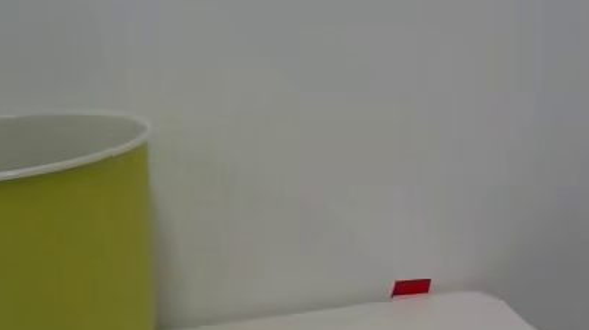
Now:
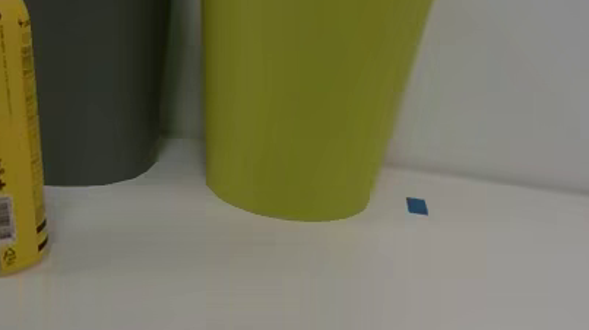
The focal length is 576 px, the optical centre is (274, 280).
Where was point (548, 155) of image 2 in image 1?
[336, 273]
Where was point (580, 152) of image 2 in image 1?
[365, 263]
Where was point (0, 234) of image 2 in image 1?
out of view
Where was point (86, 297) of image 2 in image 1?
out of view
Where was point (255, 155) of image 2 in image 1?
out of view
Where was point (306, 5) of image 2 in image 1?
out of view
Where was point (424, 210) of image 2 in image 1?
out of view
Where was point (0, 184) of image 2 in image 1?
out of view
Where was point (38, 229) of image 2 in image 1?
out of view
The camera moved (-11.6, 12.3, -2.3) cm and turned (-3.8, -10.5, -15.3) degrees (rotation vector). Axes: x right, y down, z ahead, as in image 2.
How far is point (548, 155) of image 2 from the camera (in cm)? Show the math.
Match in image 1: (336, 273)
Lens distortion: small
Corrected for the turn = (336, 273) rotated by (3.8, 10.5, 15.3) degrees = (450, 266)
Shift in y = 266 - 155 = 111 px
Pixels from centre = 266 - 280 = -14 px
Depth = (focal length * move down - pixels from centre * move ahead) / shift = (576 * 12.3 - (-14) * (-2.3)) / 111 = (7084.8 - 32.2) / 111 = 7052.6 / 111 = 63.5 cm
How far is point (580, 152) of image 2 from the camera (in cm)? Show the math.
Match in image 1: (365, 263)
Lens distortion: small
Corrected for the turn = (365, 263) rotated by (3.8, 10.5, 15.3) degrees = (483, 264)
Shift in y = 264 - 152 = 112 px
Pixels from centre = 264 - 280 = -16 px
Depth = (focal length * move down - pixels from centre * move ahead) / shift = (576 * 12.3 - (-16) * (-2.3)) / 112 = (7084.8 - 36.8) / 112 = 7048 / 112 = 62.9 cm
